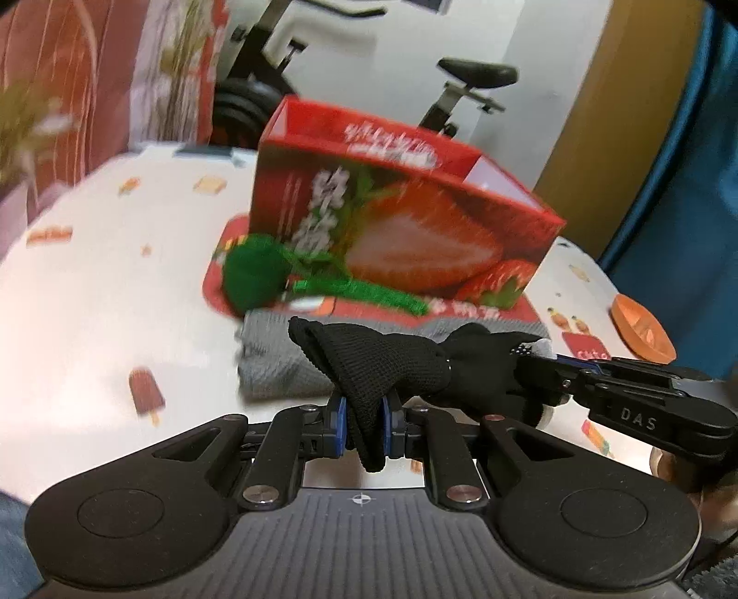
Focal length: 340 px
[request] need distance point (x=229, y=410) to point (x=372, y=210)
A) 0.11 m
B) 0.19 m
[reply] B
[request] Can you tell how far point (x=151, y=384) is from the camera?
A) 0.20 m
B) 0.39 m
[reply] A
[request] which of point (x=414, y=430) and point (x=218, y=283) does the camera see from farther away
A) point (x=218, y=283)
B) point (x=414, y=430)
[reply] A
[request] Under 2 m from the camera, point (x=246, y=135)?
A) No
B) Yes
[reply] B
